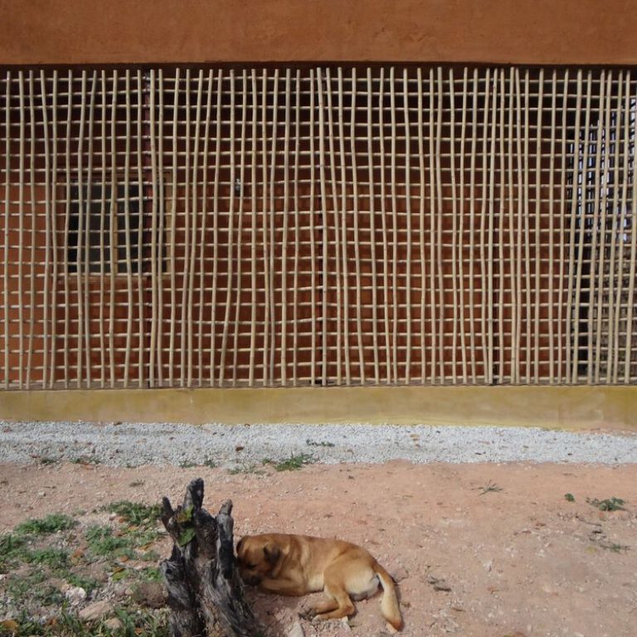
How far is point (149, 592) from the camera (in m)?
2.459
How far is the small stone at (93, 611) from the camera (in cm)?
238.5
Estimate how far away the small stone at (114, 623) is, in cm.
230.1
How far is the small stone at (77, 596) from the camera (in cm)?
249.6
